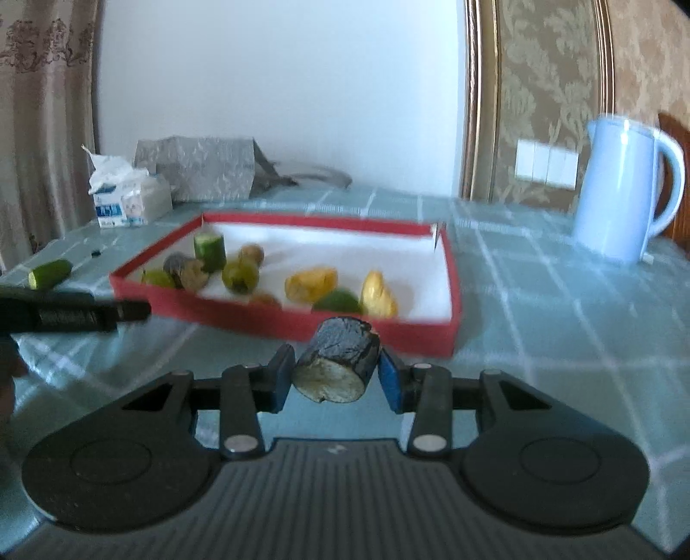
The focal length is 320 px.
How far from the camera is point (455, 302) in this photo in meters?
0.236

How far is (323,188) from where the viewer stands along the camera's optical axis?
2.188 ft

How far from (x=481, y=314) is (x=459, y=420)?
0.448 feet

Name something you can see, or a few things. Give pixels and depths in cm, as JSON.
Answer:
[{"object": "tray", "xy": [388, 332], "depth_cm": 21.7}]

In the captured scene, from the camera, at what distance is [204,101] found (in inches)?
32.16

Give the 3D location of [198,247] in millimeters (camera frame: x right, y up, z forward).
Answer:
(-146, 27, 321)

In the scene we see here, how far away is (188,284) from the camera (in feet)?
0.941

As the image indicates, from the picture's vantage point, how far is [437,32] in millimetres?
618

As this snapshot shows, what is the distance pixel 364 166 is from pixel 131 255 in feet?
2.050

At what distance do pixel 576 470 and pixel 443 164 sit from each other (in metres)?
0.838

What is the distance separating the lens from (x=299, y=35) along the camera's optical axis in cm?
68.9

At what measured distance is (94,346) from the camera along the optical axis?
0.218 metres

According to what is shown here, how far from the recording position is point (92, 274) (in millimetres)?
337

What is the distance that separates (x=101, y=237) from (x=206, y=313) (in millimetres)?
381

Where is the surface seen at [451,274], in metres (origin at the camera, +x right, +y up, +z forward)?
(0.103, -0.001, 0.275)

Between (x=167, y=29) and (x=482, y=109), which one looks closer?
(x=482, y=109)

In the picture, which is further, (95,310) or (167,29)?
(167,29)
